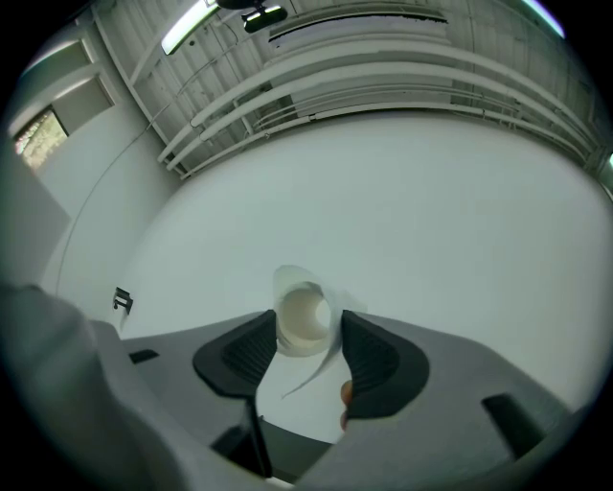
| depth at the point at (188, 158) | 1542 millimetres |
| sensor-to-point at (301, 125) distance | 1011 millimetres |
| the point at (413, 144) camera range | 437 millimetres |
